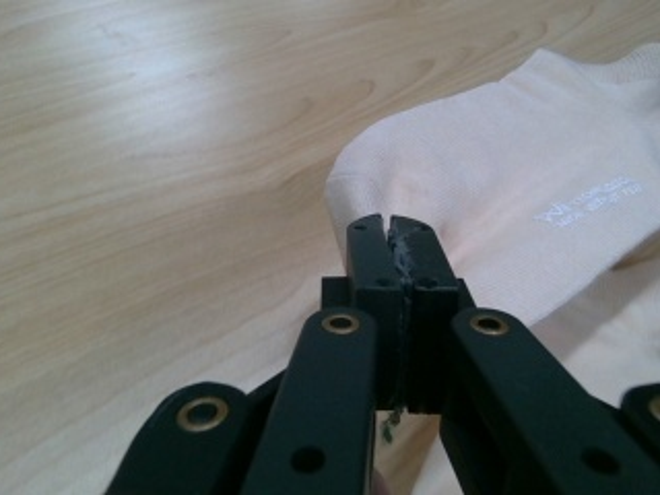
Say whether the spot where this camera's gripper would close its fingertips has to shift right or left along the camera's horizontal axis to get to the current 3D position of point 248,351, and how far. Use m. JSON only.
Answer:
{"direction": "left", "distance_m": 0.043}

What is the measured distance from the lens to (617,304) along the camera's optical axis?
0.601 ft

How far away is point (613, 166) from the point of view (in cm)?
14.9

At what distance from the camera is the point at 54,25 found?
9.93 inches

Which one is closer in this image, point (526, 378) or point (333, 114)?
point (526, 378)

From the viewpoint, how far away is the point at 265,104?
23.9 centimetres

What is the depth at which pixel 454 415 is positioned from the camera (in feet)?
0.246

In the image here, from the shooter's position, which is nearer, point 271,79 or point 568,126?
point 568,126

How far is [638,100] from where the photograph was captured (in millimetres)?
175

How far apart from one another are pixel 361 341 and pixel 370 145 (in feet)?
0.224

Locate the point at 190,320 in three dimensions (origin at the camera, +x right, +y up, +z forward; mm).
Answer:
(-52, -27, 169)

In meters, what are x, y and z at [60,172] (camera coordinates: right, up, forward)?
(-0.118, 0.033, 0.198)

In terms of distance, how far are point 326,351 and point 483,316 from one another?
0.086 ft

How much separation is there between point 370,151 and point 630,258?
0.546 feet

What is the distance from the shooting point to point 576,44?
318 millimetres

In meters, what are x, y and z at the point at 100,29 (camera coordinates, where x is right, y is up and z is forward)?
(-0.130, 0.124, 0.256)

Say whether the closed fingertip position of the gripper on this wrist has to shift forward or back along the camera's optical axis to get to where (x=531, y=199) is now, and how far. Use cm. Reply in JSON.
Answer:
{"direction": "forward", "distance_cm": 2.2}

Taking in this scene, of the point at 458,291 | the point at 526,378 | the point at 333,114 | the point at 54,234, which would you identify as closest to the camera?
the point at 526,378

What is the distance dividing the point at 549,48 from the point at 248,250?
0.873ft

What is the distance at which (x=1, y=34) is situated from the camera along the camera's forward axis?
0.797 feet

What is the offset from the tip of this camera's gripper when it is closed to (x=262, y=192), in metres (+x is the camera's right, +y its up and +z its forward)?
(-0.043, 0.033, 0.093)

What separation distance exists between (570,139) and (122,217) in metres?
0.178

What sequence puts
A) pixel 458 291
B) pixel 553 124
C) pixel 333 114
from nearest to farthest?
pixel 458 291
pixel 553 124
pixel 333 114

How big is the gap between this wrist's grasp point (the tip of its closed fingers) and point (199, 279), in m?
0.092

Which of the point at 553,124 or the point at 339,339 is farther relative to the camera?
the point at 553,124

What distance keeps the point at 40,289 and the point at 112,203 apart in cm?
4.5

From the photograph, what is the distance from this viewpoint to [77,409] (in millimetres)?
147
